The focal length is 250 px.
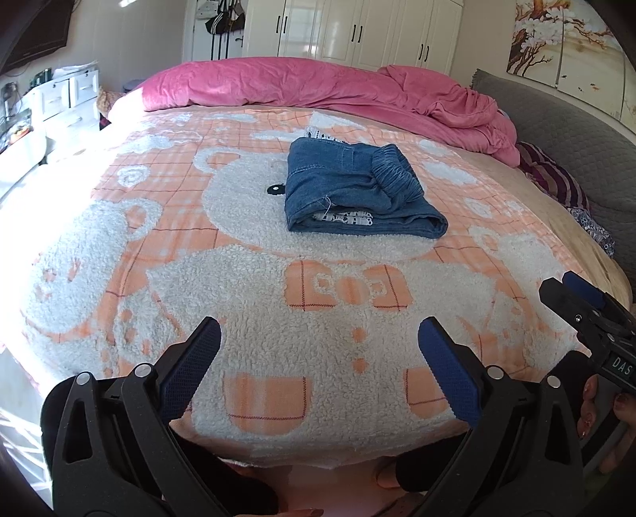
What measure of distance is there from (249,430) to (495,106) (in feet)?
4.313

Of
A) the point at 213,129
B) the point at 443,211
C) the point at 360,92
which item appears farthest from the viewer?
the point at 360,92

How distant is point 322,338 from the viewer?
16.2cm

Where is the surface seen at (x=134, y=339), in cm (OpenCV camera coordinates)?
(-13.4, 6.2, 13.5)

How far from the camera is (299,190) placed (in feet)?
0.731

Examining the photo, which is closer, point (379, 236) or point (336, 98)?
point (379, 236)

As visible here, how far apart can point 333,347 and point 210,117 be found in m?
0.632

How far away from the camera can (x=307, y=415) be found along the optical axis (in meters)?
0.133

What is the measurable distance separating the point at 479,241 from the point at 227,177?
1.137ft

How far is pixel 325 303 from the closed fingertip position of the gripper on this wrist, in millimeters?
51

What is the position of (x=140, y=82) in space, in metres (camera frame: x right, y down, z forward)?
(-1.663, -1.622, 1.410)

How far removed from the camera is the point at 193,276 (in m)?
0.178

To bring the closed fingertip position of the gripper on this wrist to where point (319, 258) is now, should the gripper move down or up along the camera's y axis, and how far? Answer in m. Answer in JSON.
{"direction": "up", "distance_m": 0.031}

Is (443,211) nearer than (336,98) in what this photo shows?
Yes

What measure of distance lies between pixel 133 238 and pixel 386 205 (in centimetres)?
25.4

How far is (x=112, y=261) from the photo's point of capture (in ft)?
0.550

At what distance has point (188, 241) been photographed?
0.204 meters

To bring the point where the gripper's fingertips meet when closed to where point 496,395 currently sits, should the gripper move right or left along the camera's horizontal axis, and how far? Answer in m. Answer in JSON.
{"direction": "right", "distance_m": 0.054}

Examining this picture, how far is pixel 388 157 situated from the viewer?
276 millimetres

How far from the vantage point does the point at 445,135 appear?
29.52 inches

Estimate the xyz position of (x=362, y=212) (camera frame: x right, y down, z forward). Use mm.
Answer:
(46, -43, 248)

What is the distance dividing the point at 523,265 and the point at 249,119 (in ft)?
2.120

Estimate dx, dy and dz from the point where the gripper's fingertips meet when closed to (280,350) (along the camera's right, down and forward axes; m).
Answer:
(-0.025, 0.029, 0.022)

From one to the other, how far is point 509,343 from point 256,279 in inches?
9.55

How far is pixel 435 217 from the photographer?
260 millimetres

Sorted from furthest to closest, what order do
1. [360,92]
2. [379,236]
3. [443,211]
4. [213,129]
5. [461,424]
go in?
[360,92] → [213,129] → [443,211] → [379,236] → [461,424]

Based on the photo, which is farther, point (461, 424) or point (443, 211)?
point (443, 211)
